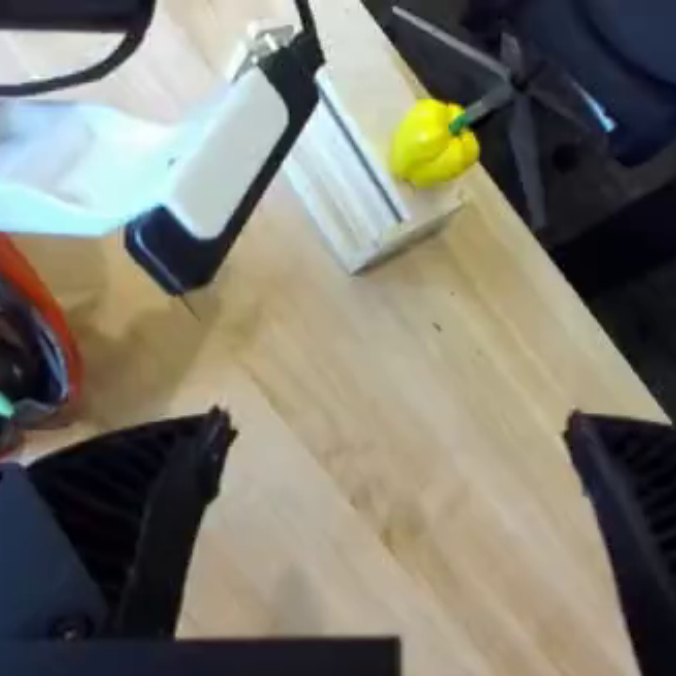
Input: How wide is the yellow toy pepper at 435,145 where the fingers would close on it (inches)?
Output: 2.3 inches
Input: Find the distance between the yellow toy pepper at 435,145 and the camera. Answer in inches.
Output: 21.1 inches
